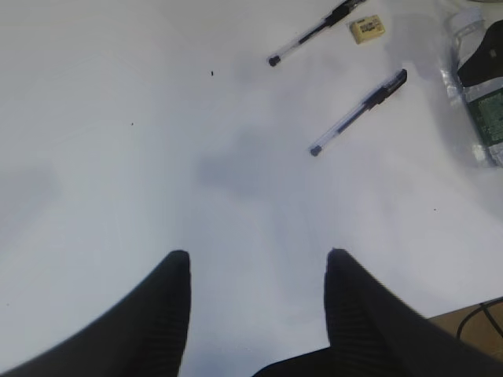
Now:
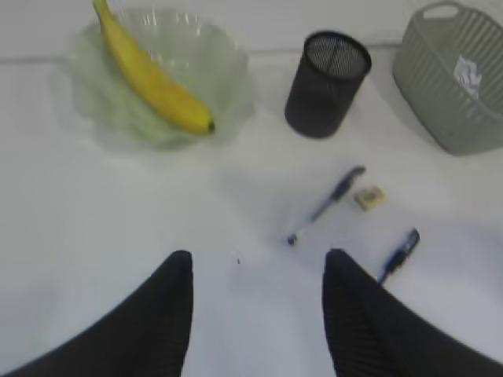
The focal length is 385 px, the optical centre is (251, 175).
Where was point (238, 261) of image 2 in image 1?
[212, 73]
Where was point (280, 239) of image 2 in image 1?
[261, 58]
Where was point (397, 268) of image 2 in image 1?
[376, 104]
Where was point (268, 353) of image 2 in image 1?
[233, 165]
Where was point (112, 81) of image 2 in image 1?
out of view
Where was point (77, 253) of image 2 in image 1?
[27, 31]
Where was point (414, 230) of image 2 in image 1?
[404, 72]
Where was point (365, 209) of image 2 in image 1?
[358, 41]
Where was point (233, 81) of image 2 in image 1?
out of view
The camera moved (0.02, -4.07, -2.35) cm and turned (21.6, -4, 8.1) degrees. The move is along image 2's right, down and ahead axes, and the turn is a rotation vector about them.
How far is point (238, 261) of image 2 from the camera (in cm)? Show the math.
Match in image 1: (212, 73)
Lens distortion: small
With the camera's turn undone = (212, 73) rotated by (-21.6, 4, -8.1) degrees = (236, 225)
Disparity in y = 225 - 261 = -36 px
Pixels from centre = 225 - 175 = 50 px
Depth = (focal length · move down - pixels from centre · move ahead) / disparity = (385 · (-4.07) - 50 · (-2.35)) / (-36) = (-1566.95 - (-117.5)) / (-36) = -1449.45 / (-36) = 40.3 cm
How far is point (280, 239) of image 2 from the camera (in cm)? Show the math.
Match in image 1: (261, 58)
Lens distortion: small
With the camera's turn undone = (261, 58) rotated by (-21.6, 4, -8.1) degrees = (281, 204)
Disparity in y = 204 - 239 = -35 px
Pixels from centre = 204 - 175 = 29 px
Depth = (focal length · move down - pixels from centre · move ahead) / disparity = (385 · (-4.07) - 29 · (-2.35)) / (-35) = (-1566.95 - (-68.15)) / (-35) = -1498.8 / (-35) = 42.8 cm
